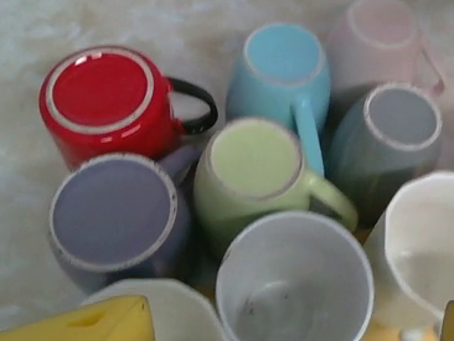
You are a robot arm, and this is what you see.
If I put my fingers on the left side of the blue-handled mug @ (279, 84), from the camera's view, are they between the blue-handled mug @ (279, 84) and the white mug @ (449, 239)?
no
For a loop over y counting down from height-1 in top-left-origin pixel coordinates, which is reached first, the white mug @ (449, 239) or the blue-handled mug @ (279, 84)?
the white mug
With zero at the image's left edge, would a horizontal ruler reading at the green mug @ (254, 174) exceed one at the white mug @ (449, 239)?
no
